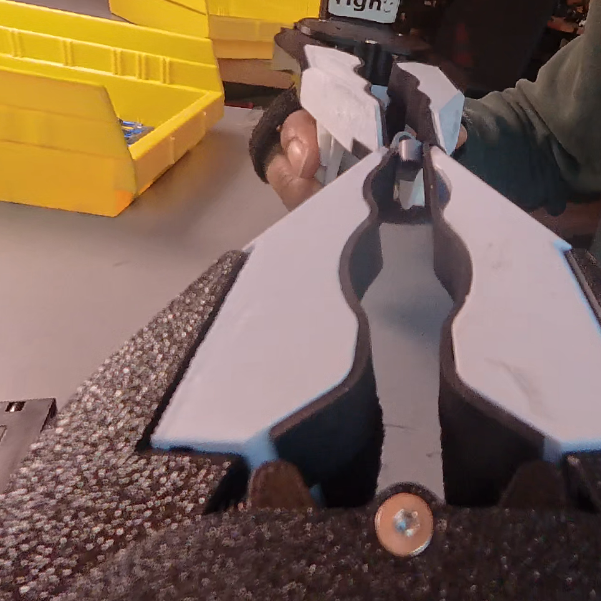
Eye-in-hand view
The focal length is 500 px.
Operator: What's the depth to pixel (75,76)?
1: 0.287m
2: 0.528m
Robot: 2
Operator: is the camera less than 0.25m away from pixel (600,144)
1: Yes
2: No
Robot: 2
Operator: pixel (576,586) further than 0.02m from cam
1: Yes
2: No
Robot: 1
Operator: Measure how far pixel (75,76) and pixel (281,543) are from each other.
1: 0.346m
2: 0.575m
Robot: 2
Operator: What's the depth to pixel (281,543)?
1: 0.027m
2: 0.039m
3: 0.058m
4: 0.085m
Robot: 3
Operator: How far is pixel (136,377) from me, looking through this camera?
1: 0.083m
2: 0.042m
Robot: 1
